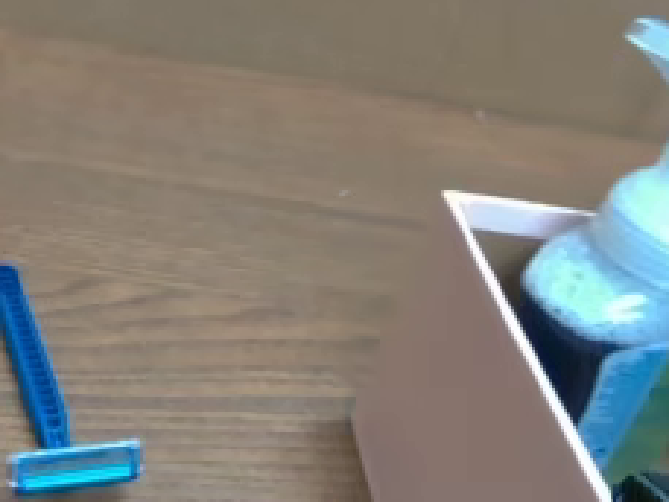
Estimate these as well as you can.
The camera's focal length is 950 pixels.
depth offset pixel (153, 36) relative to pixel (48, 372): 26.5 centimeters
measured depth of pixel (103, 27): 58.8 centimeters
farther from lens, pixel (97, 74) or pixel (331, 430): Pixel (97, 74)
est. distance pixel (278, 16) to pixel (103, 27): 11.3 centimeters
pixel (24, 30) camera depth: 57.7 centimeters
estimated depth of pixel (278, 16): 60.4 centimeters
spatial distance pixel (48, 372) to pixel (153, 36): 32.2 centimeters
